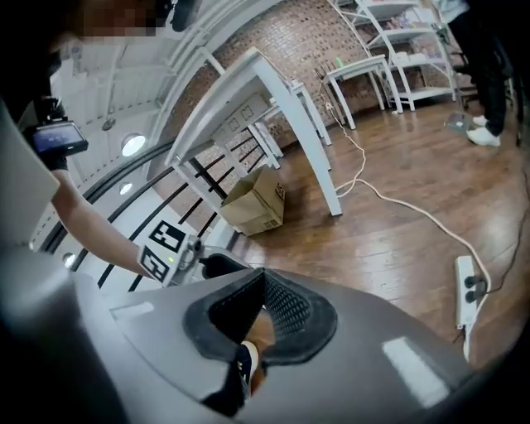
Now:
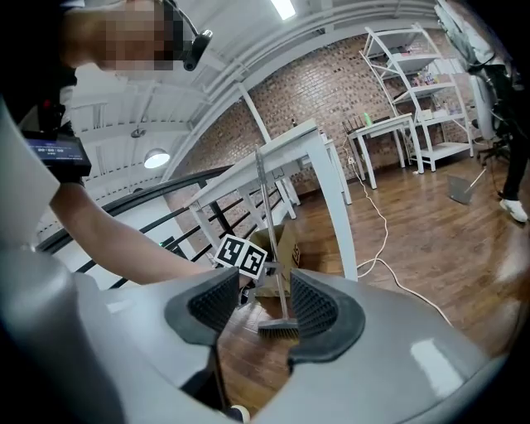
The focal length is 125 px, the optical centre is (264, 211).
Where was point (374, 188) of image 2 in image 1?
[353, 128]
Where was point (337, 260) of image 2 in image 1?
[319, 189]
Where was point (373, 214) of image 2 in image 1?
[352, 147]
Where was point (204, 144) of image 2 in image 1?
[176, 118]
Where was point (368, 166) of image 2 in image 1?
[344, 108]
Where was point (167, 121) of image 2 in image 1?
[134, 105]
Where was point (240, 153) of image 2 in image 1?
hidden
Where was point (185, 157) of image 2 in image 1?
[161, 136]
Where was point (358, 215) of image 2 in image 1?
[337, 151]
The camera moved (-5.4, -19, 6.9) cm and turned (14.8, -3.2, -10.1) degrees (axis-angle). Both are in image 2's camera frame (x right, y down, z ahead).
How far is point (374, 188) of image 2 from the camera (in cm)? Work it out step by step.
Match in image 1: (353, 128)
Lens distortion: too large to triangulate
Depth ≈ 119.4 cm
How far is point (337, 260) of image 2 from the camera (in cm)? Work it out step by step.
Match in image 1: (319, 189)
Lens distortion: too large to triangulate
Depth ≈ 70.4 cm
